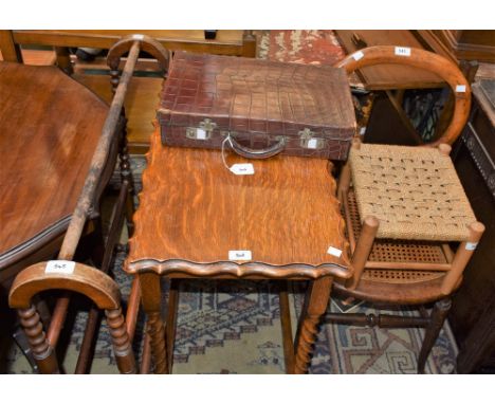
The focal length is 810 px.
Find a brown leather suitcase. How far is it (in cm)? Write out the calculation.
Location: (257, 107)
Edges: (162, 96), (354, 120)
Size in the image = sqrt((354 - 162)^2 + (120 - 96)^2) = 193 px
True size: about 38.7 cm
Distance = focal length * true size / size in the image = 810 * 38.7 / 193 = 162.4 cm
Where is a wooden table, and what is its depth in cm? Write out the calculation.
Location: (231, 224)
Edges: (135, 220), (345, 248)
Size in the image = sqrt((345 - 135)^2 + (248 - 220)^2) = 212 px
True size: about 39.2 cm
Distance = focal length * true size / size in the image = 810 * 39.2 / 212 = 149.8 cm
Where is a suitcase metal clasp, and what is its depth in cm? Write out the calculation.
Location: (201, 130)
Edges: (186, 136), (216, 124)
Size in the image = sqrt((216 - 186)^2 + (136 - 124)^2) = 32 px
True size: about 6.4 cm
Distance = focal length * true size / size in the image = 810 * 6.4 / 32 = 162.0 cm
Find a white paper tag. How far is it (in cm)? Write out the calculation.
Location: (59, 267)
Edges: (44, 268), (74, 267)
Size in the image = sqrt((74 - 44)^2 + (268 - 267)^2) = 30 px
True size: about 4.7 cm
Distance = focal length * true size / size in the image = 810 * 4.7 / 30 = 126.9 cm
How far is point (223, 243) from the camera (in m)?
1.450
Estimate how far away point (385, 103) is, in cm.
238.1
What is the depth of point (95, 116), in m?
1.792
